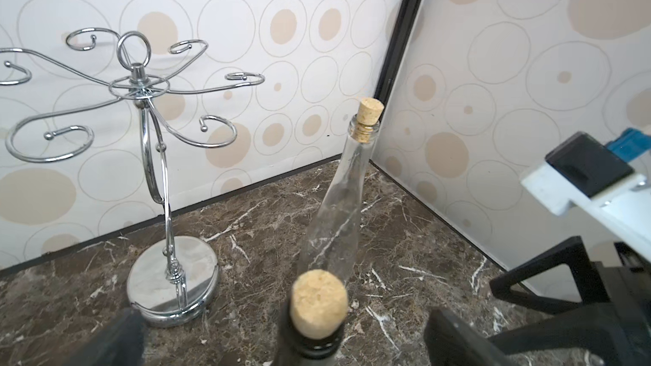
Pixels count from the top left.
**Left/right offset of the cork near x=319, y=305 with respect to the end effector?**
Measured left/right from the fingertips, the cork near x=319, y=305 sits 1.4 cm right.

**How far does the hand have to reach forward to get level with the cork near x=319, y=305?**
The fingertips would come level with the cork near x=319, y=305 after a forward move of 1.3 cm.

